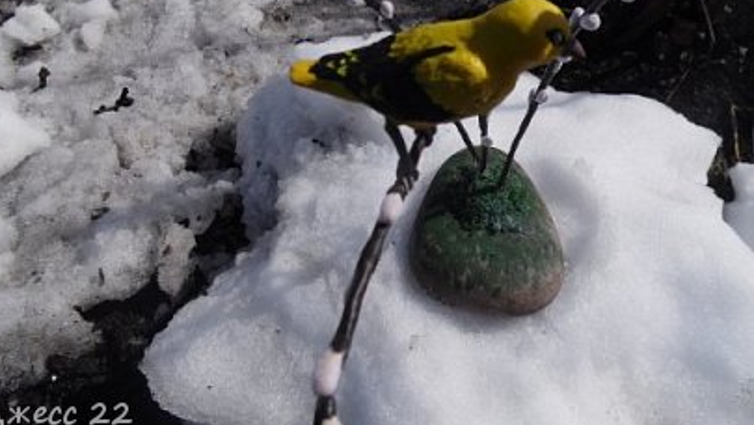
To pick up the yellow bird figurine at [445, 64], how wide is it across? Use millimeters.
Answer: 47 millimetres
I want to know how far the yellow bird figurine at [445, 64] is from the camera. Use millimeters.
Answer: 424 millimetres
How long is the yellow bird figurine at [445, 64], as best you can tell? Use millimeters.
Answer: 135 millimetres
